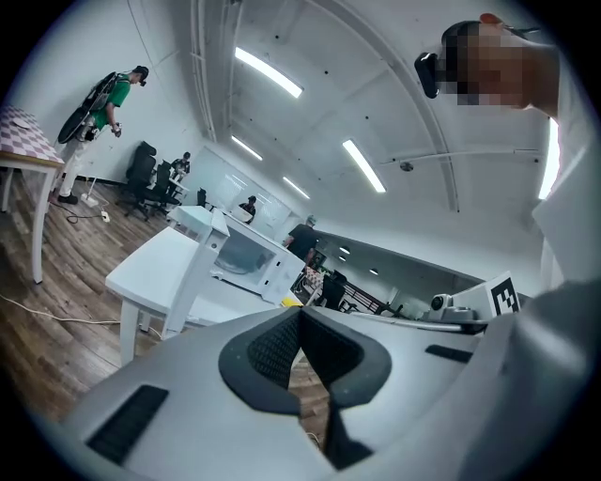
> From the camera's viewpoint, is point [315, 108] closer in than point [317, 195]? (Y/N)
Y.
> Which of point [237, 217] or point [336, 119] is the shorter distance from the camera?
Point [237, 217].
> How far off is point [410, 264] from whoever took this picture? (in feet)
About 14.6 ft.
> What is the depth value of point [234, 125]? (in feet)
About 13.3 ft.
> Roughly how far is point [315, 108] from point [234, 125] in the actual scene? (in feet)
About 11.2 ft.
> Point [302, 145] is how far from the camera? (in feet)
About 12.7 ft.
